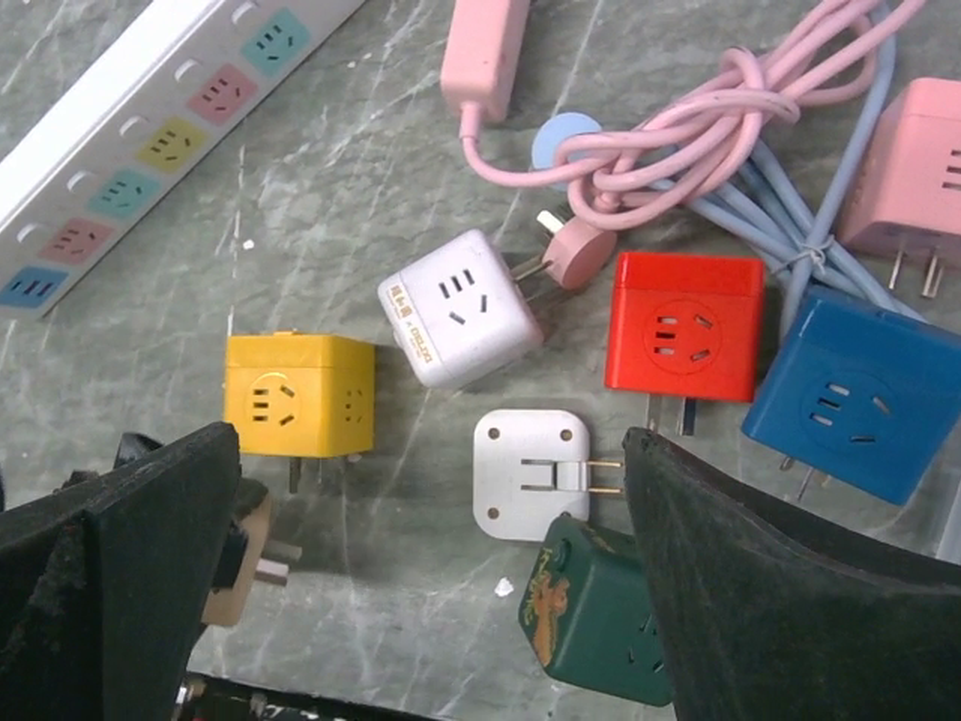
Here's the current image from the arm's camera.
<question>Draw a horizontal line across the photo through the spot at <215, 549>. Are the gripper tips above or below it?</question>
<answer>In the photo, the gripper tips are above the spot at <215, 549>.</answer>
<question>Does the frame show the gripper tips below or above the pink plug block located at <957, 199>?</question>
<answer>The gripper tips appear below the pink plug block located at <957, 199> in the frame.</answer>
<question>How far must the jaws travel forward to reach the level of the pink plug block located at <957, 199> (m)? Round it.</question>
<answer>0.12m from the fingertips.</answer>
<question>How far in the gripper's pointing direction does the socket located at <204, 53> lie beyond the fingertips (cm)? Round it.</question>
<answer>Around 25cm to go.</answer>
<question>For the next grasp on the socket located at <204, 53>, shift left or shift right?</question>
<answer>Looks like left.</answer>
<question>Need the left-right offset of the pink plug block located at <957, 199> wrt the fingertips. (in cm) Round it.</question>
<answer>Roughly 20cm to the right.</answer>
